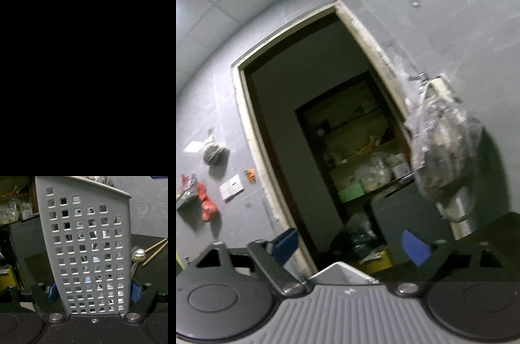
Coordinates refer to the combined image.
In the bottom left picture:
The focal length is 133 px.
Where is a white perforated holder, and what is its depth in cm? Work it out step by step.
Position in the image: (86, 238)
Endpoints: (45, 242), (131, 242)
Apparent size = 131 - 45 = 86 px
Real size ~ 6.8 cm
Depth = focal length * real size / apparent size = 133 * 6.8 / 86 = 10.5 cm
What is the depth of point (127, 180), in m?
0.568
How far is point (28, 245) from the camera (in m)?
1.003
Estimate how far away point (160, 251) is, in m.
0.359
